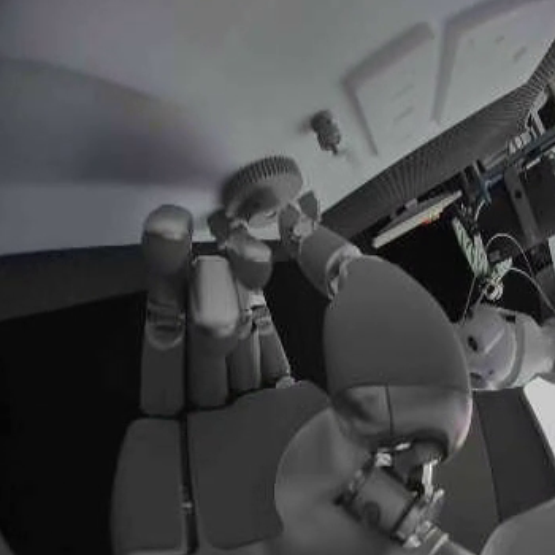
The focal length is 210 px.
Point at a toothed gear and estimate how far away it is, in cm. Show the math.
Pixel: (254, 194)
Opposite edges: (226, 210), (300, 173)
Size in pixels = sqrt((300 - 226)^2 + (210 - 173)^2) = 83 px
Actual size: about 5.3 cm
Distance = focal length * actual size / size in pixels = 210 * 5.3 / 83 = 13.4 cm
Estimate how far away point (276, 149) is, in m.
0.126
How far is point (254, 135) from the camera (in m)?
0.105
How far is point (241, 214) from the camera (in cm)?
14.6
